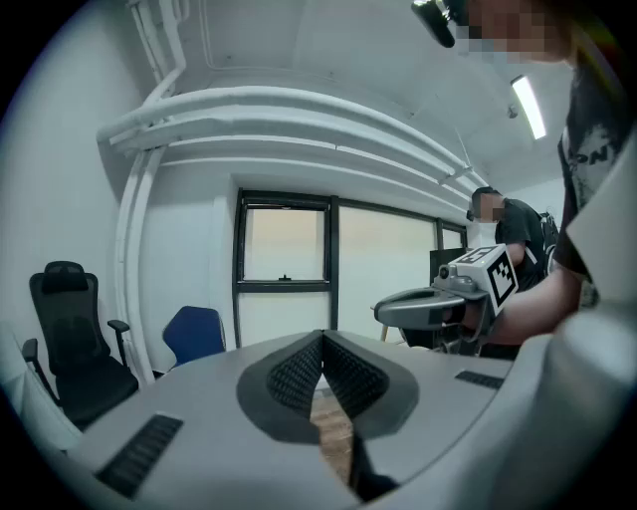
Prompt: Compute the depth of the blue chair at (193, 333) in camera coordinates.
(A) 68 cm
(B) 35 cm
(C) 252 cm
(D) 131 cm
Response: A

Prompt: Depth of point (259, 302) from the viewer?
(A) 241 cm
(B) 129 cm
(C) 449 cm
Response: B

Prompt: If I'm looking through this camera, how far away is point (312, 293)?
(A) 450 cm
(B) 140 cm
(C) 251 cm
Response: B

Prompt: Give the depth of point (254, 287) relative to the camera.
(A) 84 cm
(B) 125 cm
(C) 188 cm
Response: B

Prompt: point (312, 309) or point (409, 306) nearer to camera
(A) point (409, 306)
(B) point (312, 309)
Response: A

